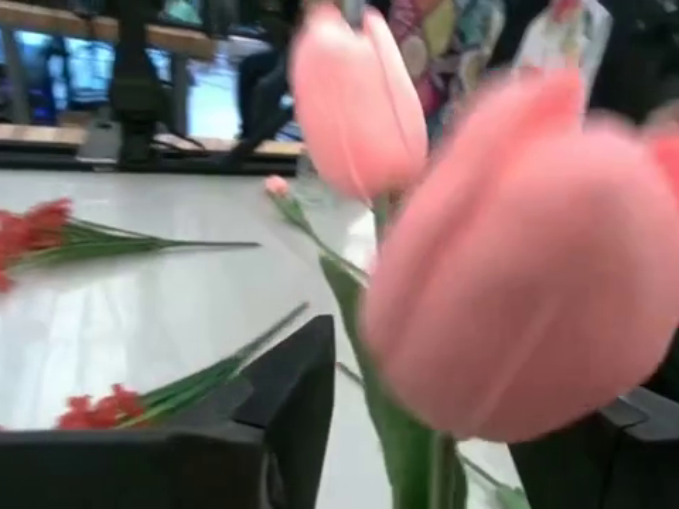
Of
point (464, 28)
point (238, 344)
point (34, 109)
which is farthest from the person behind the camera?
point (464, 28)

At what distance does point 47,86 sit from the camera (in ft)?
6.767

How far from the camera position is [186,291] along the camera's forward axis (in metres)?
0.519

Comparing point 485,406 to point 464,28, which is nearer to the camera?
point 485,406

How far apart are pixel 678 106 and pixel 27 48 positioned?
2.029 metres

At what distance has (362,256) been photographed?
652 mm

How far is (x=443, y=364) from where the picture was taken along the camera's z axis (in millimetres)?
62

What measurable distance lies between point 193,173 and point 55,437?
780 mm

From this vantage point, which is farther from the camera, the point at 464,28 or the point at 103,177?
the point at 464,28

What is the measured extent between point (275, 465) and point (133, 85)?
28.77 inches

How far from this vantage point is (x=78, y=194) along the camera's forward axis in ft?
2.135

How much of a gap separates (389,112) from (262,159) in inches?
29.66

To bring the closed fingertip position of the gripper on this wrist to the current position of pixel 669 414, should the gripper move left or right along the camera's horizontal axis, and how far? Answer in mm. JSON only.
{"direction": "right", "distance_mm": 27}

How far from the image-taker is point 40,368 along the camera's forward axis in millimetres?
404

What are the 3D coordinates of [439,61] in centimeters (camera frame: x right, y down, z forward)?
(66.3, -127.9, 300.2)

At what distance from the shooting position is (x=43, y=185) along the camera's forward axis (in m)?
0.652

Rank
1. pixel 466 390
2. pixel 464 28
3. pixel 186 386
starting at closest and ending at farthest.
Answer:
pixel 466 390, pixel 186 386, pixel 464 28

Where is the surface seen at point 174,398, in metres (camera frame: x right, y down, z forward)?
(-0.131, 0.115, 0.372)

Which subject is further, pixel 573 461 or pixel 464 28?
pixel 464 28

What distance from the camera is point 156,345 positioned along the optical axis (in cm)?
44.6

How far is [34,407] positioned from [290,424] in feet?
1.292

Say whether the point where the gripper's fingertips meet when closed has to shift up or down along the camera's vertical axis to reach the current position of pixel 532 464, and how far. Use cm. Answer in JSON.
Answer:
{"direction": "down", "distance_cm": 1.8}

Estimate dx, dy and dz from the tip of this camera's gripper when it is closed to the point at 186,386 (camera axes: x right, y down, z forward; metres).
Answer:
(-0.144, 0.090, 0.278)

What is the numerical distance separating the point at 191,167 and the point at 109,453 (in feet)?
2.566

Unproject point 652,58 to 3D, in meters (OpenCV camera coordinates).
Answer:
(0.391, -0.245, 0.545)

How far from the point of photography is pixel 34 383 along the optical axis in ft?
1.281

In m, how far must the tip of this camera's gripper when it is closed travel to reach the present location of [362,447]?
0.316
